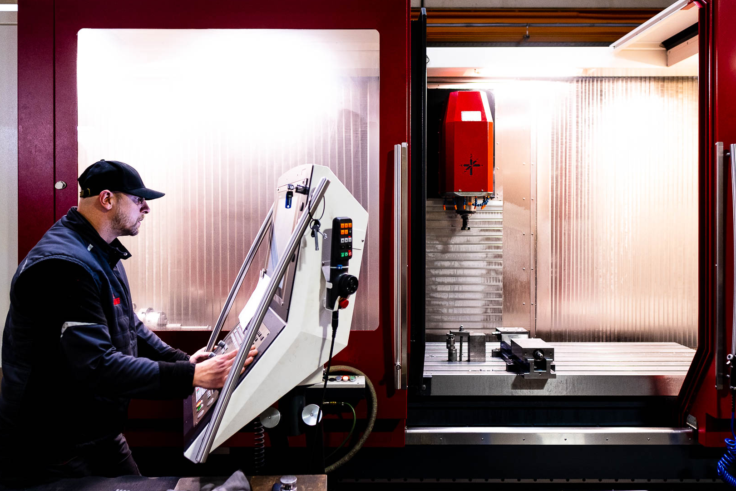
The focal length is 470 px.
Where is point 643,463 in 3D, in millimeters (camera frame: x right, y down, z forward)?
(1402, 1110, 2471)

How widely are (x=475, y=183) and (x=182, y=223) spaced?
1.63 metres

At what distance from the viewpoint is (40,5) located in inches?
82.9

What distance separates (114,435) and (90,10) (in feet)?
6.10

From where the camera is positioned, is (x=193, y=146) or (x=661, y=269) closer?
(x=193, y=146)

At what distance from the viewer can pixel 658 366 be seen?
265cm

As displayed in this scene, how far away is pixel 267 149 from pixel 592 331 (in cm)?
244

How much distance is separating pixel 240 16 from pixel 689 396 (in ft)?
9.22

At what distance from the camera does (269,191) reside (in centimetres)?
221

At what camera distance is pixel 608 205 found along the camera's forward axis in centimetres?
317

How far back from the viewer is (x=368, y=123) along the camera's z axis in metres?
2.21

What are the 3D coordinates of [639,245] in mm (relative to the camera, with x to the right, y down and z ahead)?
(1787, -4, 3166)

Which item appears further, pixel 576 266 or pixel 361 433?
pixel 576 266

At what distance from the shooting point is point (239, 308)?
223 cm

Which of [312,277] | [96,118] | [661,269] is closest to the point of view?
[312,277]

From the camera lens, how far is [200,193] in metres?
2.21

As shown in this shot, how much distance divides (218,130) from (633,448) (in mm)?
2607

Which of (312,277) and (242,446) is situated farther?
(242,446)

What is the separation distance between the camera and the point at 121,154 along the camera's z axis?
7.11ft

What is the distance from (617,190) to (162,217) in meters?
2.80

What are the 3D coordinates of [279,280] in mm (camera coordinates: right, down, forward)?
(-292, 112, 1538)

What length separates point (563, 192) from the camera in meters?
3.20

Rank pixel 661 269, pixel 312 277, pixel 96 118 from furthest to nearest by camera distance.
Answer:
pixel 661 269 > pixel 96 118 > pixel 312 277
